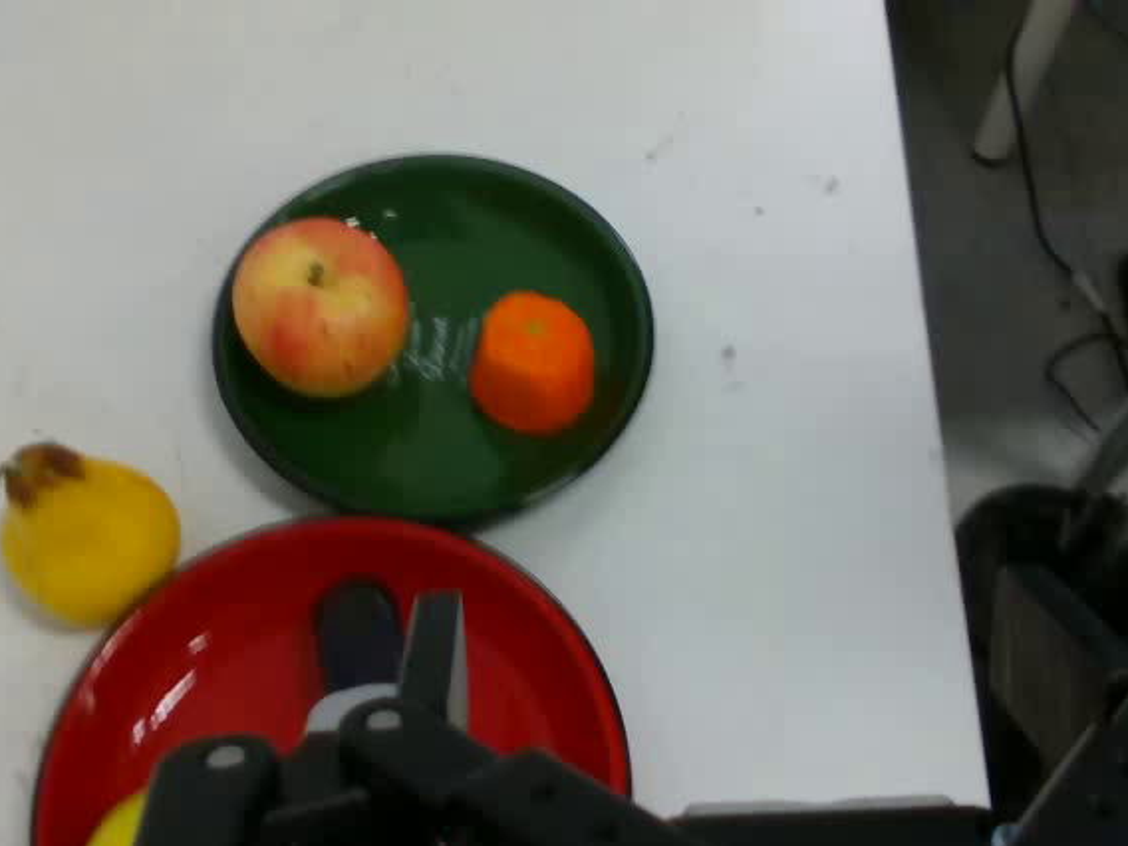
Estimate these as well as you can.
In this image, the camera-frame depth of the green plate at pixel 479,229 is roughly 65.7 centimeters.
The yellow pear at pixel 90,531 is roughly 7.9 centimeters across.
